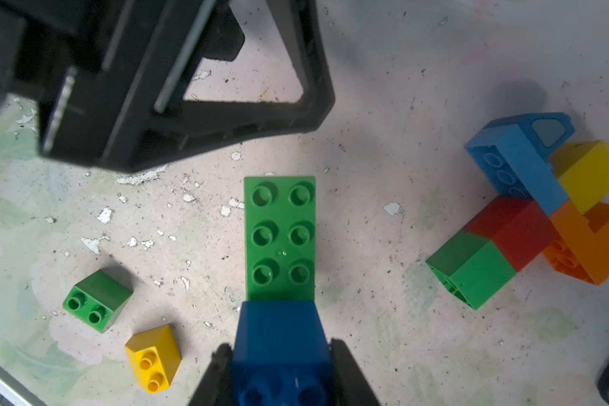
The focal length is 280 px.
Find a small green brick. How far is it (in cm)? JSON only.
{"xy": [280, 198], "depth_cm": 11.9}
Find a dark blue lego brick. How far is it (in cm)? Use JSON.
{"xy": [509, 160], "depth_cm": 19.4}
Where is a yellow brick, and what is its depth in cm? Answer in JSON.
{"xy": [154, 358], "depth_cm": 20.3}
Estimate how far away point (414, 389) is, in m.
0.242
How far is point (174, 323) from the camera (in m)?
0.228
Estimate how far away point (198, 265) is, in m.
0.224
